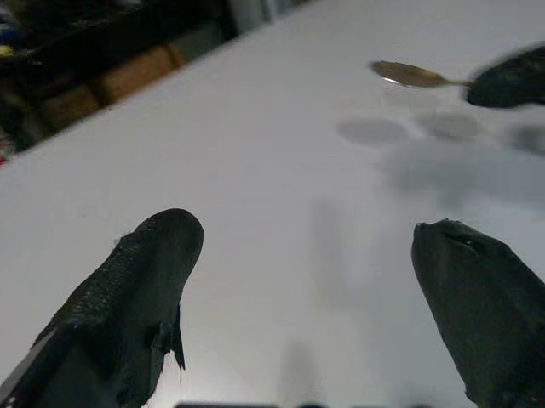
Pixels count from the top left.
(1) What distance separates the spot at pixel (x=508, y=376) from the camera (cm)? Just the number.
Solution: 6.5
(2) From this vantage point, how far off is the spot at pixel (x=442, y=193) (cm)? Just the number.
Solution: 25.7
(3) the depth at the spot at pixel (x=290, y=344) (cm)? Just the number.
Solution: 19.6
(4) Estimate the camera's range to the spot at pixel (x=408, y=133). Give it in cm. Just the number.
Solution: 31.7
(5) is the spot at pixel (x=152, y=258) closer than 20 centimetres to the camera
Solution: Yes.
